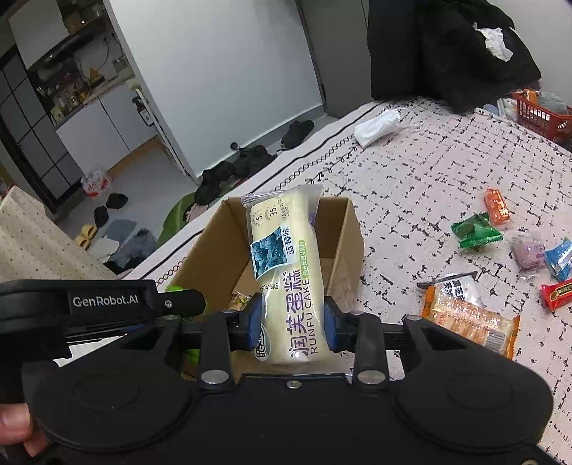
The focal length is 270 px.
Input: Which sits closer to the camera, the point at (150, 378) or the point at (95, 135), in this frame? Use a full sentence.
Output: For the point at (150, 378) versus the point at (95, 135), closer to the camera is the point at (150, 378).
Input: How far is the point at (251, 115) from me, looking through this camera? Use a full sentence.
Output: The point at (251, 115) is at a depth of 53.0 inches.
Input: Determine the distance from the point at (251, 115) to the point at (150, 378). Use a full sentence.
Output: The point at (251, 115) and the point at (150, 378) sit about 58.3 inches from each other.
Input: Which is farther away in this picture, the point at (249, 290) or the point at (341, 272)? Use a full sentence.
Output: Of the point at (249, 290) and the point at (341, 272), the more remote from the camera is the point at (249, 290).
